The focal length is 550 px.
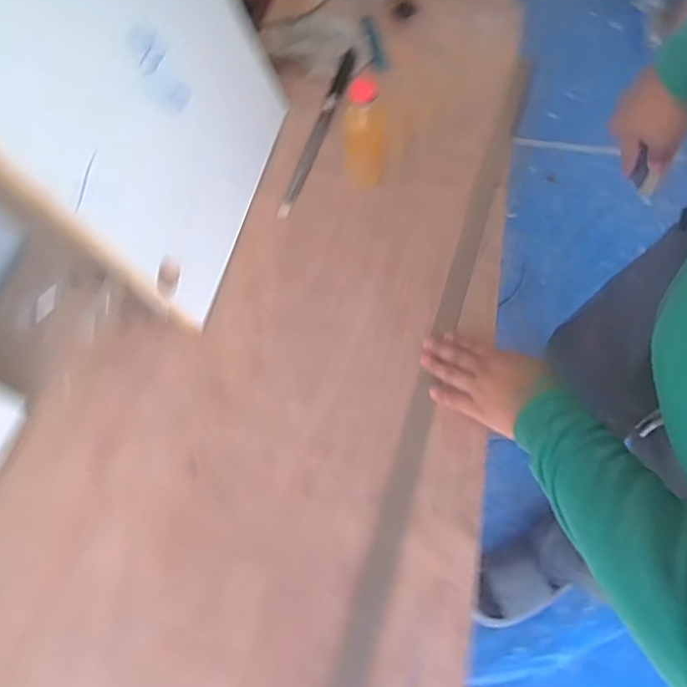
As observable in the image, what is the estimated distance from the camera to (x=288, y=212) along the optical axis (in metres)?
0.752

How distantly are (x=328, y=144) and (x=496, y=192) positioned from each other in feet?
0.877

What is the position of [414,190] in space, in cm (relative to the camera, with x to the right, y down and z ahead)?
(10.5, -22.6, 77.4)

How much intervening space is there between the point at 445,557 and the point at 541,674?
0.702 meters

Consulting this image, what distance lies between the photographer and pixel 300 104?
81.4 centimetres

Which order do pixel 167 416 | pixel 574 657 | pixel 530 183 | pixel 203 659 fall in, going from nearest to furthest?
pixel 203 659 → pixel 167 416 → pixel 574 657 → pixel 530 183

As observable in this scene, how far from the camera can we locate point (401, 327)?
685mm

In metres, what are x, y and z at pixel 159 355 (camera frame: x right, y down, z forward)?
(-0.213, 0.009, 0.671)

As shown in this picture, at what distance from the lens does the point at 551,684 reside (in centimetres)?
110.5

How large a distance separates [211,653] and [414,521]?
0.222m

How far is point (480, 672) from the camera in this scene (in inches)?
43.85

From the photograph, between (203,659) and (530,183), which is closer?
(203,659)

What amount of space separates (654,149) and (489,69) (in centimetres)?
42.9

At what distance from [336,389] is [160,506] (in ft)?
0.715

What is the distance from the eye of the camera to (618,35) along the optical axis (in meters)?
1.663

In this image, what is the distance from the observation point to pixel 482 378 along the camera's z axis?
1.974ft

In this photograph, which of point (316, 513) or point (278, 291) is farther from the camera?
point (278, 291)

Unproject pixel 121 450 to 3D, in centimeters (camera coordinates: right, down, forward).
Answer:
(-23.9, 11.0, 64.4)

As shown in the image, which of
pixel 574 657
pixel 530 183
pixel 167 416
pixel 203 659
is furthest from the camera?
pixel 530 183

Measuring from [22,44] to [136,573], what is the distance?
0.526m

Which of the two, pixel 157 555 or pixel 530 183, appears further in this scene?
pixel 530 183

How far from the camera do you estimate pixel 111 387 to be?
0.660 metres

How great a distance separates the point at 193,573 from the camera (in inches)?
23.86
